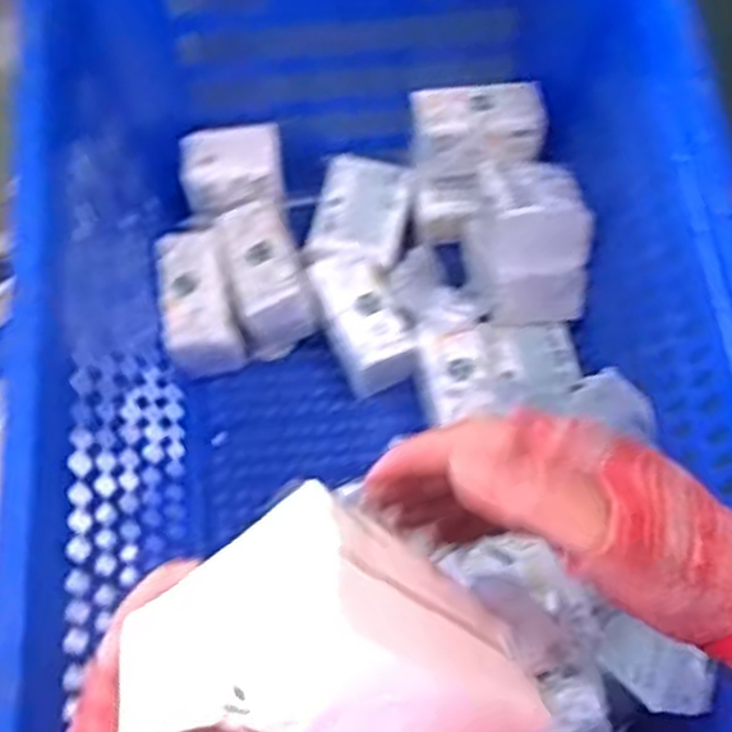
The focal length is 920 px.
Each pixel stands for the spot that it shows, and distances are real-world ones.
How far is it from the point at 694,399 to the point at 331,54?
0.481 meters

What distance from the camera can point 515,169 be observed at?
918 millimetres

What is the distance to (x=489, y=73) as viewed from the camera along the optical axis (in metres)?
0.916

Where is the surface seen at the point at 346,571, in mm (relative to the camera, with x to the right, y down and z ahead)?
(-6, 60, 268)

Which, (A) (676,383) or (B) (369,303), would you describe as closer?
(A) (676,383)

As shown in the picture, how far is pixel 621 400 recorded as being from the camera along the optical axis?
78.4 centimetres

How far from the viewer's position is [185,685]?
0.906ft

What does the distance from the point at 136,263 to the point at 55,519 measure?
13.32 inches

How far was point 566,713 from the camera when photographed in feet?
2.276

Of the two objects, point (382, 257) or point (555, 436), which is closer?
point (555, 436)

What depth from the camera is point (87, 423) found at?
0.670 meters

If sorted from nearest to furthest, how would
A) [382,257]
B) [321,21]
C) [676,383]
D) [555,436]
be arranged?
1. [555,436]
2. [676,383]
3. [321,21]
4. [382,257]

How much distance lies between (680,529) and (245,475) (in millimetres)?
685

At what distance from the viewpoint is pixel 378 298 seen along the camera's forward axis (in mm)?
893

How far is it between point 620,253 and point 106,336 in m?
0.452

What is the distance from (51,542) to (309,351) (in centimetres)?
42.9

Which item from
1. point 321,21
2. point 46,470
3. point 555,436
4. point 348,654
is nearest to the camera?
point 348,654

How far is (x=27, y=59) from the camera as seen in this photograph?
0.664 m

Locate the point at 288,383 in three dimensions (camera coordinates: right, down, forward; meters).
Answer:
(-0.081, 0.019, 0.963)

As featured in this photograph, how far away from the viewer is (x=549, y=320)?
0.905 meters

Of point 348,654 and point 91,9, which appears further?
point 91,9

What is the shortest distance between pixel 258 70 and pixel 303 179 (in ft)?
0.450

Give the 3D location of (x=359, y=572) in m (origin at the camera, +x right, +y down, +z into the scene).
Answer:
(-0.002, 0.061, 0.275)
